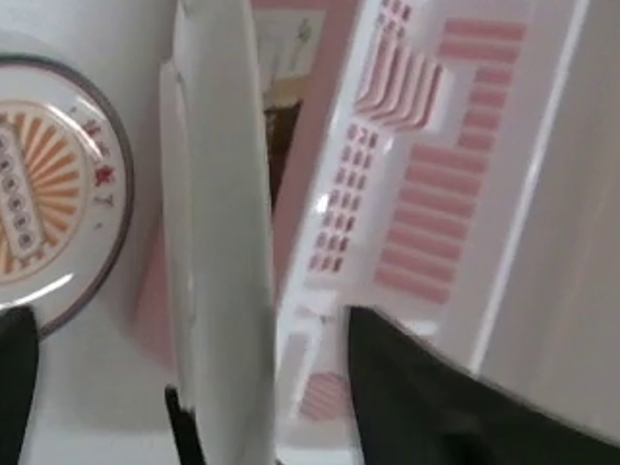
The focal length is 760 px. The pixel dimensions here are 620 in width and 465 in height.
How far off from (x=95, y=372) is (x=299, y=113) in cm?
23.7

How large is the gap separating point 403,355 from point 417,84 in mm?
607

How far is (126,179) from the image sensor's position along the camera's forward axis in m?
0.492

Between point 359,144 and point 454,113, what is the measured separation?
0.301 feet

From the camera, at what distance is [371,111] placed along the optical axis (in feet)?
2.264

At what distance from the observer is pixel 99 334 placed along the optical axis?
0.524 metres

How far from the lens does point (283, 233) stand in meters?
0.442

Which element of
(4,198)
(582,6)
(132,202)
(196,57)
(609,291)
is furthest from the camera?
(609,291)

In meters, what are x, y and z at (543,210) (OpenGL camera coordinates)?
(0.265, 0.025, -0.908)

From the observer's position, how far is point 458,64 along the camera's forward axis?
0.713 m

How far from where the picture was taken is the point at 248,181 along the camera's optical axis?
15.0 centimetres

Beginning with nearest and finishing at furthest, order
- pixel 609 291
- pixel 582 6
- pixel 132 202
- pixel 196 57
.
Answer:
pixel 196 57
pixel 132 202
pixel 582 6
pixel 609 291

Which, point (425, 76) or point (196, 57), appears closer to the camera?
point (196, 57)

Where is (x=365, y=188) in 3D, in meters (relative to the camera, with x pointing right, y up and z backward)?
(0.050, 0.041, -0.723)

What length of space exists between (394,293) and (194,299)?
571 millimetres

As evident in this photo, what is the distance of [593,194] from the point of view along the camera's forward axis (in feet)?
2.890

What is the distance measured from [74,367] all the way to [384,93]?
0.360 meters

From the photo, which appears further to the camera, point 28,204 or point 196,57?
point 28,204

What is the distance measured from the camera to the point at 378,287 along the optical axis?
73.2 cm

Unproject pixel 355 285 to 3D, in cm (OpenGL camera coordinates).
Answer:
(4.1, -5.0, -72.9)

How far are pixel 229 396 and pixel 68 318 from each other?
34.8 cm

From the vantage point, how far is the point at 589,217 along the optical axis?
34.66 inches

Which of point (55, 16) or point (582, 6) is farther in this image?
point (582, 6)
